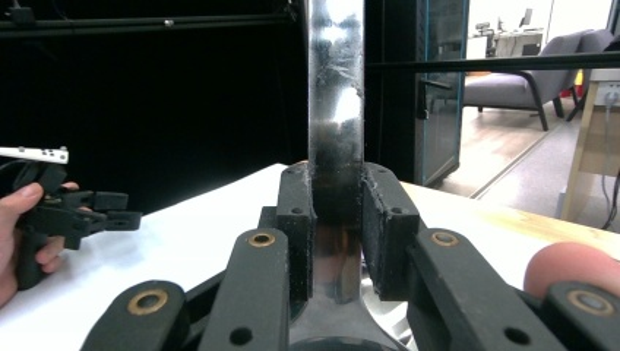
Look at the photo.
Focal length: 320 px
- the spot at pixel x=46, y=296 distance to camera: 365 mm
- camera-to-shiny handle near x=335, y=103 distance: 90 mm
- the spot at pixel x=500, y=38 depth estimate: 4054 mm
- range to the spot at pixel x=277, y=272: 61 mm
- less depth (the spot at pixel x=525, y=218 vs the spot at pixel x=516, y=198): the spot at pixel x=525, y=218
